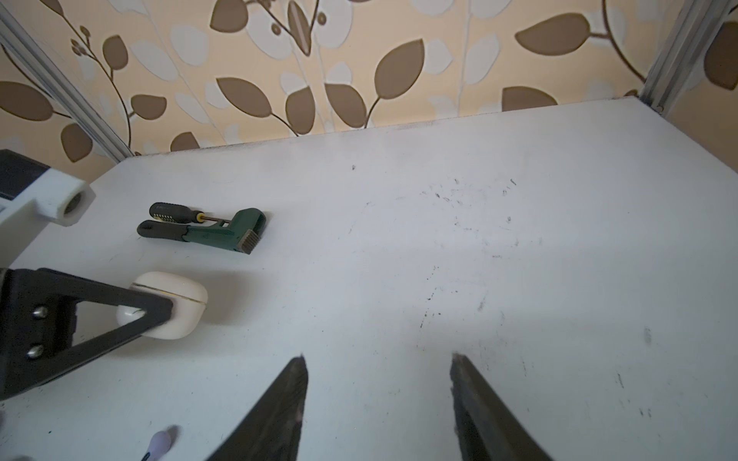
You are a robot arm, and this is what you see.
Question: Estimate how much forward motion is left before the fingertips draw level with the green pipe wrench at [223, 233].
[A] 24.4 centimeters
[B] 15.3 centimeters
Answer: [A] 24.4 centimeters

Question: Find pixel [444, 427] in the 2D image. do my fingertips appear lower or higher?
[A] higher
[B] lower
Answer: [A] higher

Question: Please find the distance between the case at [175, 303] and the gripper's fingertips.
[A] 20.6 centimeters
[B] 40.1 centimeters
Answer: [A] 20.6 centimeters

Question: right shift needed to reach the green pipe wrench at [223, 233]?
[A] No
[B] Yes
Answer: [A] No

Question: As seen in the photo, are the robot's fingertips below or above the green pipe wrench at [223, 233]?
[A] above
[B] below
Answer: [B] below

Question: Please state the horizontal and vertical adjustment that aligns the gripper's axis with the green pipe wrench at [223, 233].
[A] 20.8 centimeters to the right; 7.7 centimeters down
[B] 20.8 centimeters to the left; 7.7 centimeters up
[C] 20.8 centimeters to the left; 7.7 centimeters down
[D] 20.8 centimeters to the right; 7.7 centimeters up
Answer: [C] 20.8 centimeters to the left; 7.7 centimeters down

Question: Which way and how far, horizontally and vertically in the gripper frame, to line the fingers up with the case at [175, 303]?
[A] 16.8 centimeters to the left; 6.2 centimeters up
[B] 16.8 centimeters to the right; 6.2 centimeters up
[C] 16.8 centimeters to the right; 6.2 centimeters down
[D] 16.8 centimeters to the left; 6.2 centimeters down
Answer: [D] 16.8 centimeters to the left; 6.2 centimeters down

